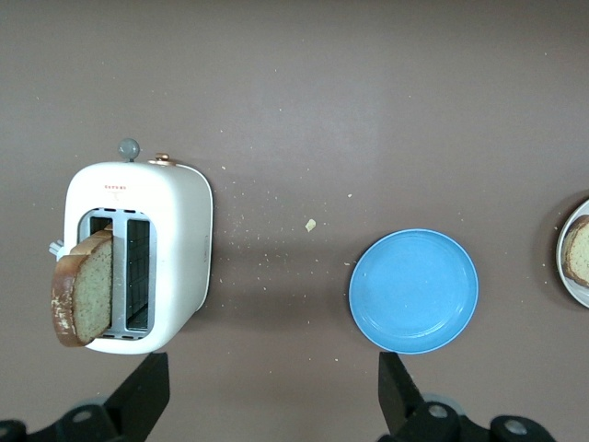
How far apart are the fingertips and the blue plate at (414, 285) in mm? Digits only. 440
What's the left/right, up/down, in/out move that gets the jaws onto the toaster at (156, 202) in mm? Digits only. Positive means right and up and forward. [-143, 67, 228]
Current distance from fingertips to the bread slice at (83, 276) in mm? Digits only. 267
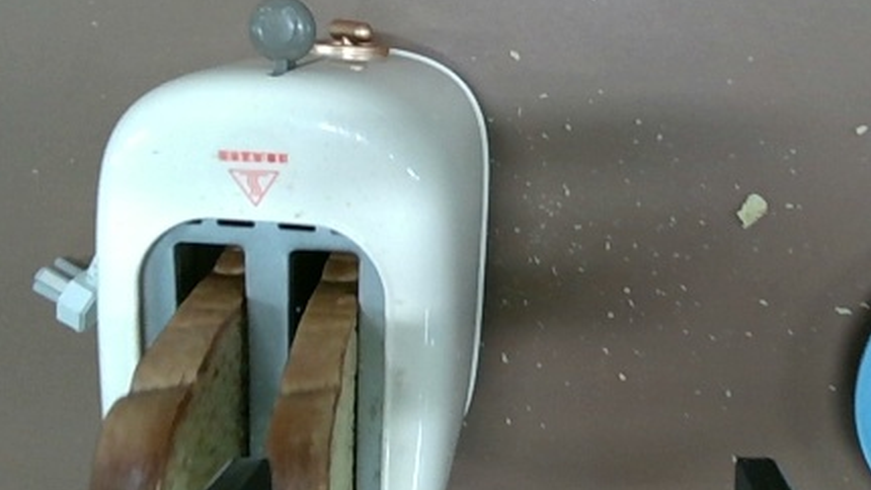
How far apart are the fingertips and the bread slice at (177, 428) in mm? Digits only. 124
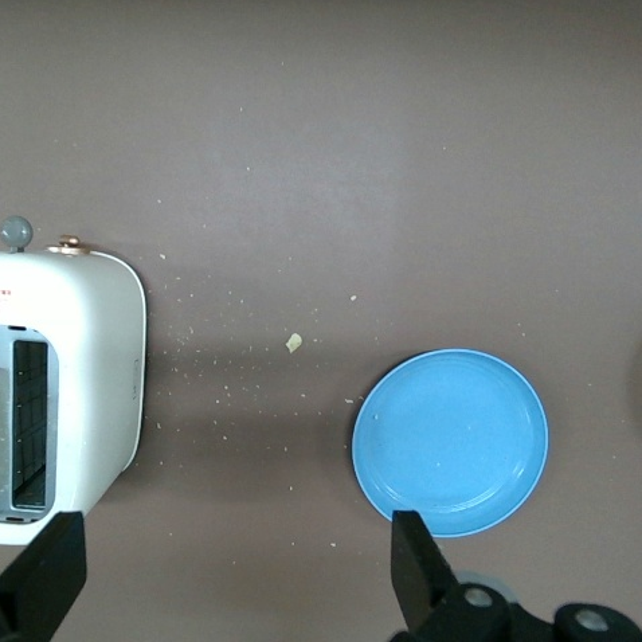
How far apart are the fingertips and the toaster in mm? Digits only. 258
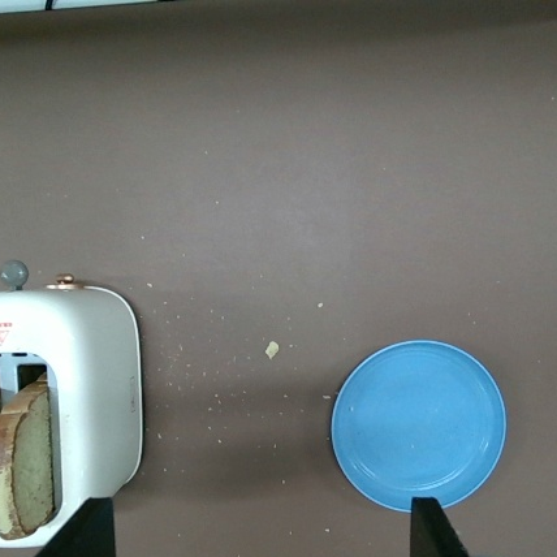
How far apart are the fingertips and the toaster in mm? Digits only. 319
